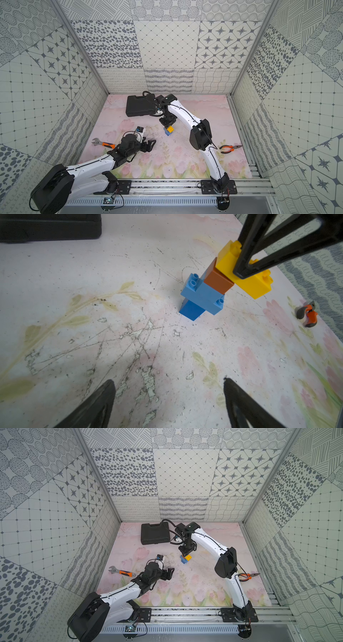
How do I get my jaws over to the yellow brick located at (247, 286)? Need all three directions.
a: 3.5 inches to the right, 2.2 inches up and 3.0 inches forward b: 3.5 inches to the left, 2.2 inches up and 3.0 inches forward c: 3.5 inches to the right, 2.2 inches down and 3.0 inches forward d: 3.5 inches to the left, 2.2 inches down and 3.0 inches forward
a

